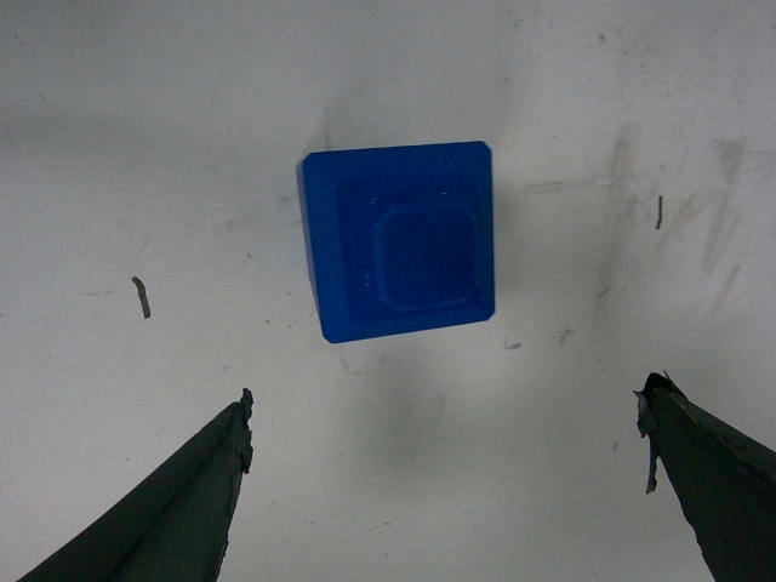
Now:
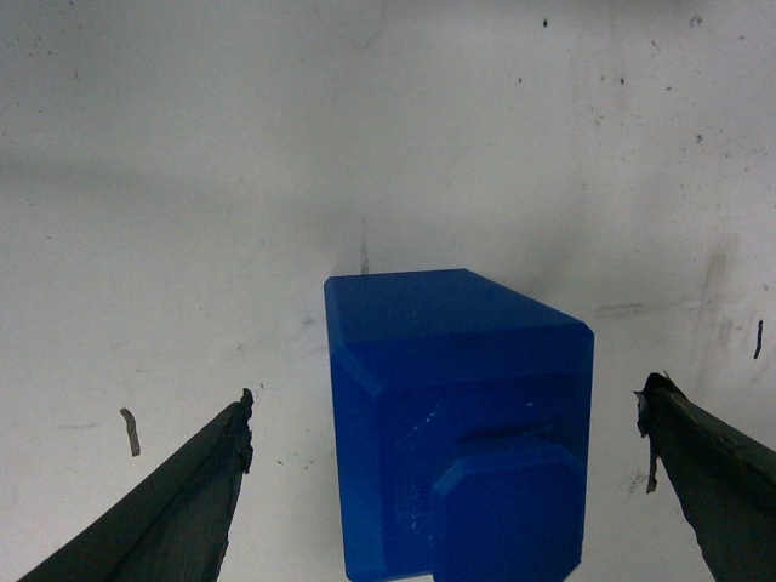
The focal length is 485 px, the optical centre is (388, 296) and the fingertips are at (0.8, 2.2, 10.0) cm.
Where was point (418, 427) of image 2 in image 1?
[366, 208]
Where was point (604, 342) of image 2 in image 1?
[531, 212]
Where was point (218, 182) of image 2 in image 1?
[201, 79]
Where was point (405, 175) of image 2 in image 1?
[358, 72]
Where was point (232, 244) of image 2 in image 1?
[216, 133]
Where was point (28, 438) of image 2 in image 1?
[57, 304]
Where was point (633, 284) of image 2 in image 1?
[553, 165]
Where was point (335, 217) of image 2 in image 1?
[301, 109]
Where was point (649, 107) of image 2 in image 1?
[559, 10]
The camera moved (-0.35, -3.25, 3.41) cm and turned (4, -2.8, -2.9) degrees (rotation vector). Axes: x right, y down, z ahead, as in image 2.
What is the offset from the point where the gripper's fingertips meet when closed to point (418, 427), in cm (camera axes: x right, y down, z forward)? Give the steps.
In image 1: (366, 208)
Lens distortion: small
Without the rotation = (366, 208) rotated by (-4, 2.8, 2.9) degrees = (393, 242)
Parallax in y = 242 - 427 = -185 px
Pixels from centre = 242 - 296 = -54 px
Depth = (focal length * move down - pixels from centre * move ahead) / parallax = (485 * (-3.25) - (-54) * 3.41) / (-185) = (-1576.25 - (-184.14)) / (-185) = -1392.11 / (-185) = 7.5 cm
Right of the camera = (x - centre x) * depth / focal length = (418 - 388) * 7.5 / 485 = 0.5 cm
Down from the camera = (y - centre y) * depth / focal length = (427 - 296) * 7.5 / 485 = 2.0 cm
Offset = (right, down, depth) - fingertips = (0.5, 2.0, 7.5) - (0.8, 2.2, 10.0) = (-0.3, -0.2, -2.5) cm
Would the fingertips close on that exact spot? maybe
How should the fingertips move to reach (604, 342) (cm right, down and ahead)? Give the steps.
In image 1: (531, 212)
Lens distortion: small
Without the rotation = (531, 212) rotated by (-4, 2.8, 2.9) degrees = (559, 253)
Parallax in y = 253 - 342 = -89 px
Pixels from centre = 253 - 296 = -43 px
Depth = (focal length * move down - pixels from centre * move ahead) / parallax = (485 * (-3.25) - (-43) * 3.41) / (-89) = (-1576.25 - (-146.63)) / (-89) = -1429.62 / (-89) = 16.1 cm
Right of the camera = (x - centre x) * depth / focal length = (604 - 388) * 16.1 / 485 = 7.2 cm
Down from the camera = (y - centre y) * depth / focal length = (342 - 296) * 16.1 / 485 = 1.5 cm
Offset = (right, down, depth) - fingertips = (7.2, 1.5, 16.1) - (0.8, 2.2, 10.0) = (6.4, -0.7, 6.1) cm
Would the fingertips close on that exact spot? no
